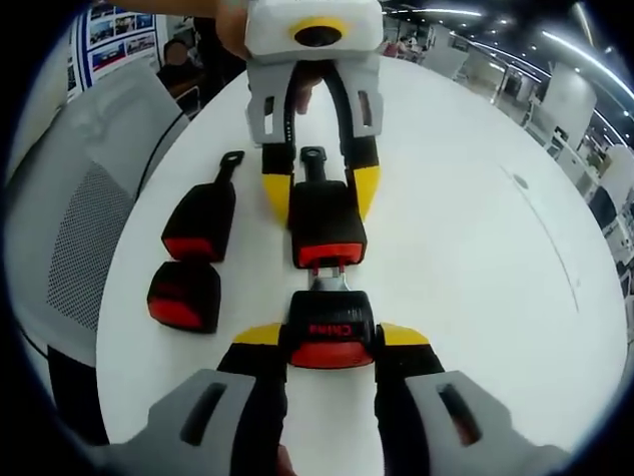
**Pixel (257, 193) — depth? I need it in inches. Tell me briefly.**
The camera sees pixel (257, 193) at a depth of 8.1 inches.

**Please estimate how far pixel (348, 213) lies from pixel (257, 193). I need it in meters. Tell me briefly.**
The Euclidean distance from pixel (348, 213) to pixel (257, 193) measures 0.103 meters.

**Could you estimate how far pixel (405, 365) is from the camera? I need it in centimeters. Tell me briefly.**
From the viewpoint of this photo, pixel (405, 365) is 6.7 centimeters away.

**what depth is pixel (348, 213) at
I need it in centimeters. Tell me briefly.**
Pixel (348, 213) is at a depth of 15.0 centimeters.

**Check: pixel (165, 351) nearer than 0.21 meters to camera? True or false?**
true

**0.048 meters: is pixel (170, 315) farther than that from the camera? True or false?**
true

